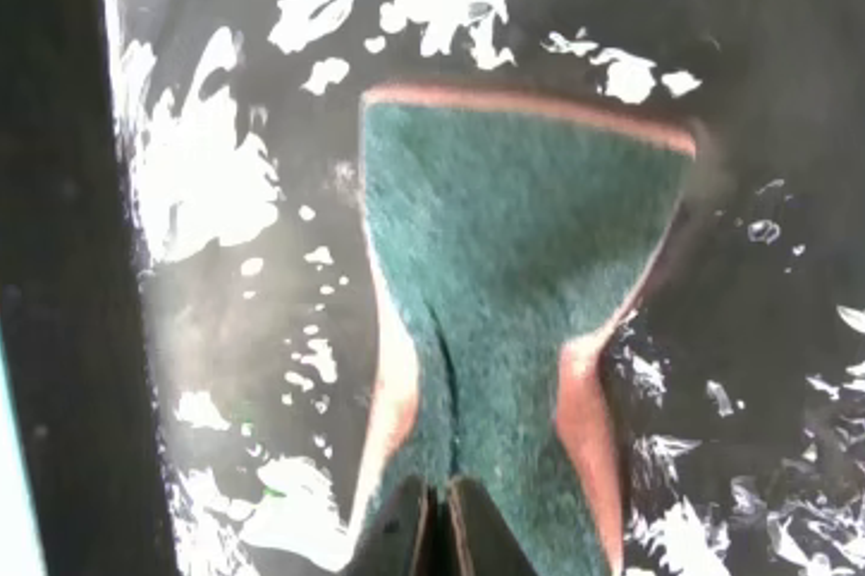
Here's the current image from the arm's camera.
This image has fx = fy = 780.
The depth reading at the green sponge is 6 inches.
